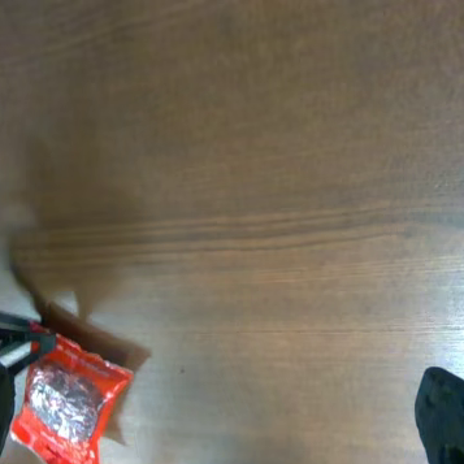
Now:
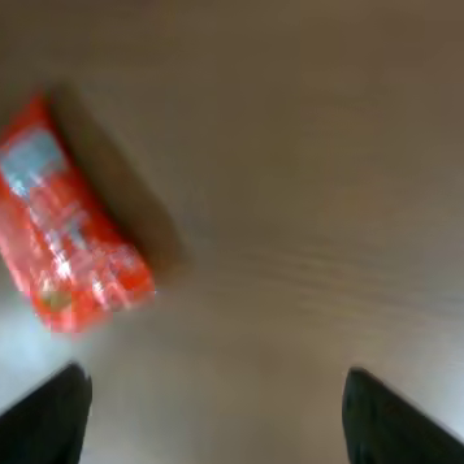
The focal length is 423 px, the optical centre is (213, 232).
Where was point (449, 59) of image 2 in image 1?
[190, 58]
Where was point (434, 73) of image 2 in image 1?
[185, 71]
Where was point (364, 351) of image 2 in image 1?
[210, 290]
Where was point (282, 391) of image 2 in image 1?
[167, 337]
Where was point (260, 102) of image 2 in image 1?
[80, 120]
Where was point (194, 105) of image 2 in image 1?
[38, 134]
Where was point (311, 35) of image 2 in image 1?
[97, 63]
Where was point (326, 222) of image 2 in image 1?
[153, 199]
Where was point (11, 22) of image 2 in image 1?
out of view
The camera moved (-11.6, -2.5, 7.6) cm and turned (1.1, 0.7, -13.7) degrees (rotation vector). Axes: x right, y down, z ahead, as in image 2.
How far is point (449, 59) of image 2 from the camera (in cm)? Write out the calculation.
In image 1: (190, 58)
Lens distortion: small
Without the rotation = (190, 58) rotated by (-1.1, -0.7, 13.7) degrees = (226, 66)
Parallax in x = 226 - 449 = -223 px
Pixels from centre = 226 - 213 = 13 px
Depth = (focal length · move right - pixels from centre · move ahead) / parallax = (423 · (-11.6) - 13 · 7.6) / (-223) = (-4906.8 - 98.8) / (-223) = -5005.6 / (-223) = 22.4 cm
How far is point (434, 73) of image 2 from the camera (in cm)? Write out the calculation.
In image 1: (185, 71)
Lens distortion: small
Without the rotation = (185, 71) rotated by (-1.1, -0.7, 13.7) degrees = (218, 77)
Parallax in x = 218 - 434 = -216 px
Pixels from centre = 218 - 213 = 5 px
Depth = (focal length · move right - pixels from centre · move ahead) / parallax = (423 · (-11.6) - 5 · 7.6) / (-216) = (-4906.8 - 38) / (-216) = -4944.8 / (-216) = 22.9 cm
